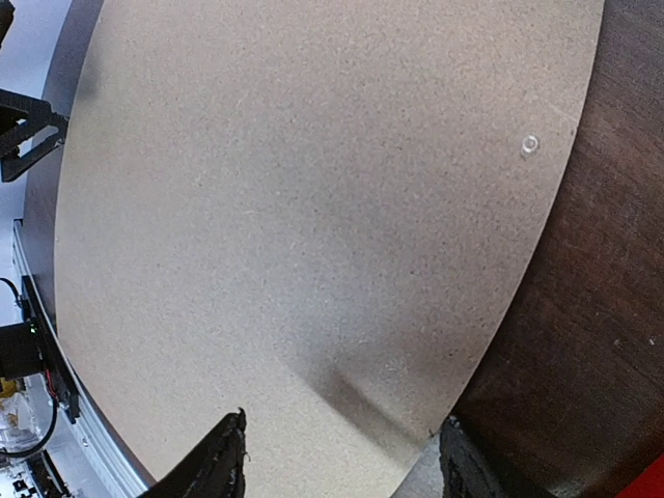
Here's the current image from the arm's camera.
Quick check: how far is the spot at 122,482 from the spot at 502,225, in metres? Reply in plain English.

The 3D distance between the spot at 122,482 and the spot at 502,225 comes to 0.369 meters.

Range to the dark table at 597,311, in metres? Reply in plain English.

Seen from the camera, the dark table at 597,311 lies at a depth of 0.070 meters.

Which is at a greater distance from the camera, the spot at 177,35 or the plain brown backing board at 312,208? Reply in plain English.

Of the spot at 177,35 and the plain brown backing board at 312,208, the more remote from the camera is the spot at 177,35.

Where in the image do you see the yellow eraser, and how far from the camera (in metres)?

I can't find the yellow eraser in this picture.

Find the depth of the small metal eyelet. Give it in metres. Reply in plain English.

The camera sees the small metal eyelet at a depth of 0.075 meters.

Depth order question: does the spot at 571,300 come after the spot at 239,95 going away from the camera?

no

